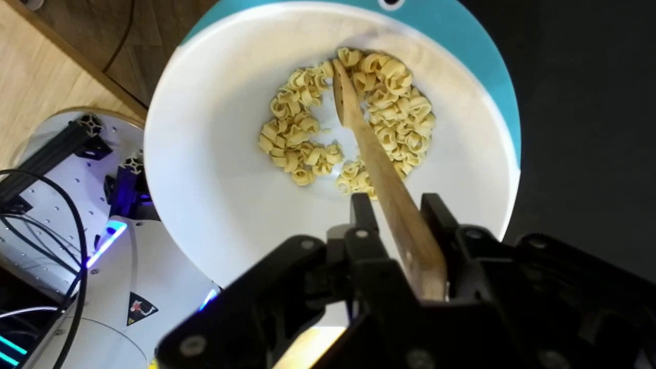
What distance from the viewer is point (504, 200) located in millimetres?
253

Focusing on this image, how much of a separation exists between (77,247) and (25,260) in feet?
0.42

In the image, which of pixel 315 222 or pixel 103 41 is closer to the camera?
pixel 315 222

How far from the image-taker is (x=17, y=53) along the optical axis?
434mm

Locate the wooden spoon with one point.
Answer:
(378, 159)

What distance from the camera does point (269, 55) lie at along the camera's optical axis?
0.984 feet

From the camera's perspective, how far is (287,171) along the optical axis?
0.42 meters

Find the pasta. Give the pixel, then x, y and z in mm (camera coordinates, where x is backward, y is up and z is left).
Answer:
(400, 118), at (-351, 63, -64)

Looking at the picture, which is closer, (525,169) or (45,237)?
(525,169)

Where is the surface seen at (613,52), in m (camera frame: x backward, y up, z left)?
(-0.333, 0.118, -0.250)

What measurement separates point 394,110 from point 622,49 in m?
0.20

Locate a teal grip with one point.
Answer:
(461,38)

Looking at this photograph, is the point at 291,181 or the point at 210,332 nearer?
the point at 210,332

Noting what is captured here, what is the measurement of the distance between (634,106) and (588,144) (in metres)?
0.05

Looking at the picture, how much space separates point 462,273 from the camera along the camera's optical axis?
0.12 m

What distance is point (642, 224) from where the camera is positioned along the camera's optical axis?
423mm

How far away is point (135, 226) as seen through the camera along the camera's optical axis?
19.46 inches

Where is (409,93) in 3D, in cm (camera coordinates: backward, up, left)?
(-33.8, 8.3, -7.0)

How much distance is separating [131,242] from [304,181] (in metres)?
0.24

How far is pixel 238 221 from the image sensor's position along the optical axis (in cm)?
38.0
